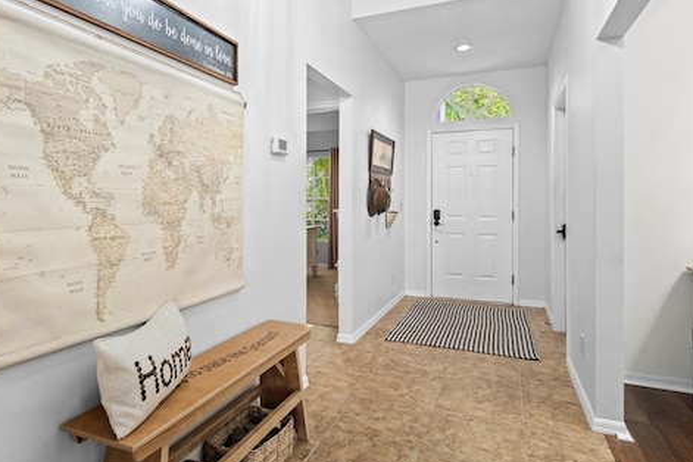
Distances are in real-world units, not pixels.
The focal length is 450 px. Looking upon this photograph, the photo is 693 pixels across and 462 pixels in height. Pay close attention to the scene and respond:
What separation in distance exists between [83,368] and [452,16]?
359 centimetres

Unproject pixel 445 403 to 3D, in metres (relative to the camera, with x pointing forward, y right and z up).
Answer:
(2.70, 0.56, -0.99)

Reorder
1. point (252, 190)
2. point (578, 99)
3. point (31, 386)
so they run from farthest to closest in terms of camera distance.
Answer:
1. point (578, 99)
2. point (252, 190)
3. point (31, 386)

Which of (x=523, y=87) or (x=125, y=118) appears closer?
(x=125, y=118)

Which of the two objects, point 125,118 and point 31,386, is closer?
point 31,386

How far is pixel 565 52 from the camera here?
11.0ft

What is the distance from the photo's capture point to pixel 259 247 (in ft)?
7.62

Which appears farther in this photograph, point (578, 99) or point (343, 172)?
point (343, 172)

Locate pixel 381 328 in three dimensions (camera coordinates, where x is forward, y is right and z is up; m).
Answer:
(4.19, 0.31, -0.89)

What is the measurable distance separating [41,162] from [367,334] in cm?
323

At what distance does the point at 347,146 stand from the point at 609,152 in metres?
1.93

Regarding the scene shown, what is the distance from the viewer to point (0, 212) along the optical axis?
103 cm

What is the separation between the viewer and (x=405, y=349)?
3628mm

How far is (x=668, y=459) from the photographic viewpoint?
222cm

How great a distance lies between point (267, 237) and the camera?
239cm

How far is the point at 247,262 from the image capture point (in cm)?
222

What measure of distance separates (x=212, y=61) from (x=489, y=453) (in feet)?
7.19

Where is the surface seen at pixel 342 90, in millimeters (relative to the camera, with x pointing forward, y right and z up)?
(3472, -43, 1114)

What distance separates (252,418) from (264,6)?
2.07 meters

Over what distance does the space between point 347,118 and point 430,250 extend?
2376mm

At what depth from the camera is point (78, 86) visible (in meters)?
1.21

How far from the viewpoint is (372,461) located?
2103mm

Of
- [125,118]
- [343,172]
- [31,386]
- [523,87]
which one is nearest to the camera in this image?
[31,386]
